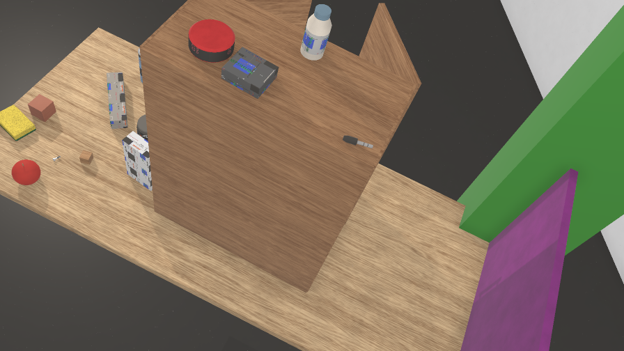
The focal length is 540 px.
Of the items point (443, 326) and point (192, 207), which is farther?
point (443, 326)

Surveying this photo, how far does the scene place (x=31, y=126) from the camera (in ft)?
5.04

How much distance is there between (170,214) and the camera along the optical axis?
4.800ft

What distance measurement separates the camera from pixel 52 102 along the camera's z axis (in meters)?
1.57

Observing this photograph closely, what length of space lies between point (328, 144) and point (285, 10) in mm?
443

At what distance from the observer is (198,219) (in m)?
1.41

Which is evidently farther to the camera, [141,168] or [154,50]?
[141,168]

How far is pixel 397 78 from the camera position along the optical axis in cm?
107.4

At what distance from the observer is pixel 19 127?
152.4 cm

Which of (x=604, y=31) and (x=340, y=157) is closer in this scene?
(x=340, y=157)

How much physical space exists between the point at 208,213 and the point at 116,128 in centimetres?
47.9

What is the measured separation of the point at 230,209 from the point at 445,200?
2.476 feet

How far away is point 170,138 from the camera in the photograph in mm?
1169

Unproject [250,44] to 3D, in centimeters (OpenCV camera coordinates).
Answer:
(-12.0, -25.4, 104.3)

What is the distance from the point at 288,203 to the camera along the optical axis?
115.3 cm

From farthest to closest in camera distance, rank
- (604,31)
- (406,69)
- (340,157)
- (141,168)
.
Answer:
1. (141,168)
2. (604,31)
3. (406,69)
4. (340,157)

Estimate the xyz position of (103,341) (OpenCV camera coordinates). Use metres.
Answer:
(-0.787, 0.626, 2.021)

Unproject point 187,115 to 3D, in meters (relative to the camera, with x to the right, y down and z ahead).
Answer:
(-0.249, -0.121, 1.074)

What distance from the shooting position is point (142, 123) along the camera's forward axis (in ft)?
4.83

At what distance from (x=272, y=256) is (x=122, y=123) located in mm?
632

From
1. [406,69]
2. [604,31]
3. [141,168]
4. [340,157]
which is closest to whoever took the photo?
[340,157]

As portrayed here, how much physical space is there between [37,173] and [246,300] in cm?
65.9

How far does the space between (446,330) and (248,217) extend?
0.65 m
